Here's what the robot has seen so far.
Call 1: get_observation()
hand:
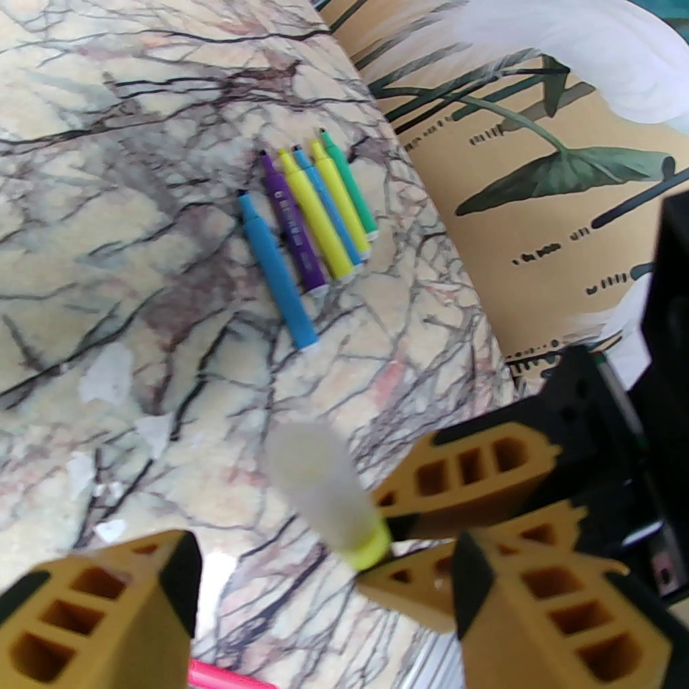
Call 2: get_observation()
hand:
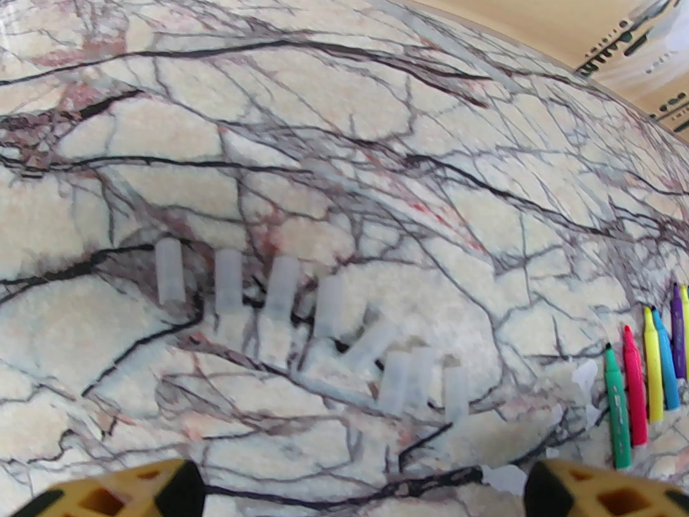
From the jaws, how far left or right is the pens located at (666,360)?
right 32.9 cm

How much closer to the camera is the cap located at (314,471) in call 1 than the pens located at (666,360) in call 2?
27.1 cm

